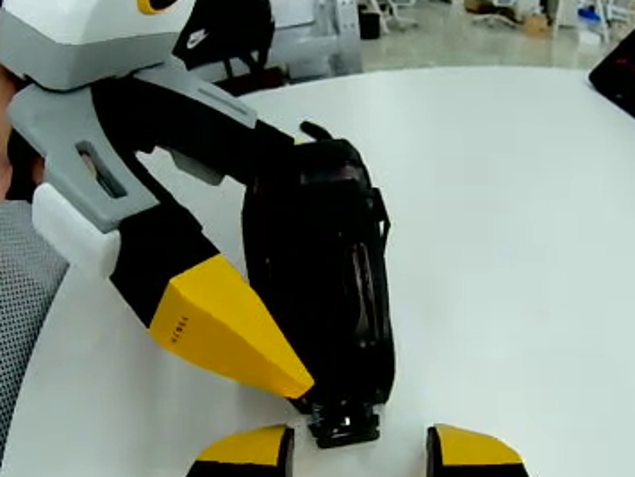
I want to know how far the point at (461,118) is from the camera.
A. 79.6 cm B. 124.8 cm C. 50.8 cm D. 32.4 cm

D.

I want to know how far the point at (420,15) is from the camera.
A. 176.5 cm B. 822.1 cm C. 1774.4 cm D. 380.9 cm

D.

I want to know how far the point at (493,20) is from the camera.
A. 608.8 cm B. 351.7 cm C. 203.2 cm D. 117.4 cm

B.

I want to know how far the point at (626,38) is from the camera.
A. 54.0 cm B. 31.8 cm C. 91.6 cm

B.

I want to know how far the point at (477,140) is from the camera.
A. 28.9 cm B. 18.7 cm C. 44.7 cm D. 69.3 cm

A.

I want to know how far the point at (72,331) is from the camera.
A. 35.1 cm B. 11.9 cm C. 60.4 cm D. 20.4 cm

D.

